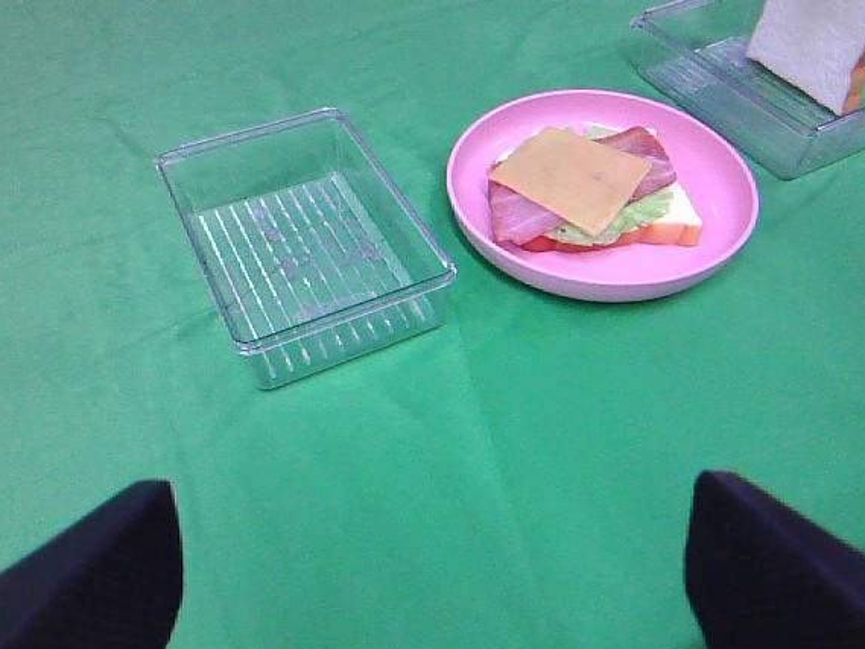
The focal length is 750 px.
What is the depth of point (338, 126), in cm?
53.7
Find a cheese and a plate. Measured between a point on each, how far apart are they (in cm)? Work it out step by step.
Cheese: at (581, 178), depth: about 51.9 cm
Plate: at (636, 272), depth: about 49.8 cm
Difference across the image: about 7.4 cm
Depth difference = 51.9 - 49.8 = 2.1 cm
Distance = sqrt(difference across the image^2 + depth difference^2) = sqrt(7.4^2 + 2.1^2) = 7.7 cm
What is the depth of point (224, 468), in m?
0.405
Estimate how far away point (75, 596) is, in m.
0.087
